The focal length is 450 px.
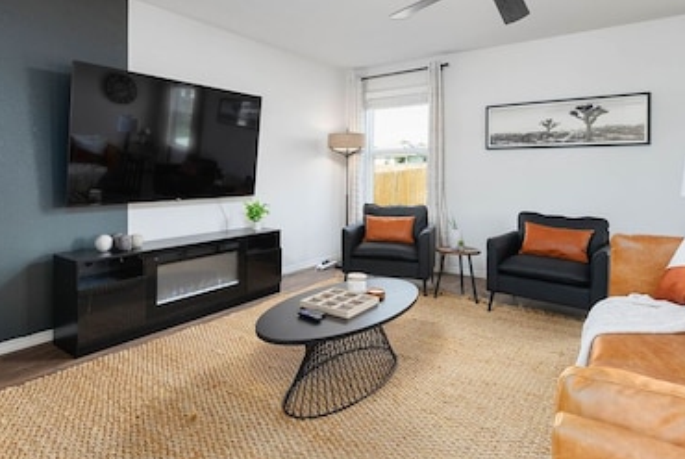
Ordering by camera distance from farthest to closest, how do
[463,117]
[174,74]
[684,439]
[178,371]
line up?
[463,117], [174,74], [178,371], [684,439]

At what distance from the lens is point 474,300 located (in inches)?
159

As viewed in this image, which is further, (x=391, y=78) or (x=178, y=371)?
(x=391, y=78)

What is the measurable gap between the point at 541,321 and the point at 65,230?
11.6 feet

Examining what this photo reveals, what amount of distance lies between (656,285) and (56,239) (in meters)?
3.71

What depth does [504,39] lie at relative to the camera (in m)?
4.38

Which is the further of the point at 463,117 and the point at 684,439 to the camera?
the point at 463,117

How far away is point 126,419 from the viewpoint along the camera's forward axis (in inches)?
82.8

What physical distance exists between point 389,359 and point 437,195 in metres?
2.63

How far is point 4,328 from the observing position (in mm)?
2746

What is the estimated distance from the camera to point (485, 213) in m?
4.88

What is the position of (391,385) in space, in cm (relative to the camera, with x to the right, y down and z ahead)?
(25, 80, 249)

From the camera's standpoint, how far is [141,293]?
3034mm

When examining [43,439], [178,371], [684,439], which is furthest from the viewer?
[178,371]

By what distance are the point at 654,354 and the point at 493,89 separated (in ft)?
11.4

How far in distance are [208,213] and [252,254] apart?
1.87 feet

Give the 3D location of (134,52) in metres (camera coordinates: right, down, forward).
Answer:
(-1.65, -1.40, 3.26)

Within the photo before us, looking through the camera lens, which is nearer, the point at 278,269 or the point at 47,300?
the point at 47,300

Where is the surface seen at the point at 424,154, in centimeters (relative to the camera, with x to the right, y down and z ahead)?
(96, -93, 528)

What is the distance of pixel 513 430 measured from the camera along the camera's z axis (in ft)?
7.04

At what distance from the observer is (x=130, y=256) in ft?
9.75

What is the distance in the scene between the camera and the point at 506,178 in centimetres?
472

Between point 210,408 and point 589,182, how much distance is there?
386 centimetres
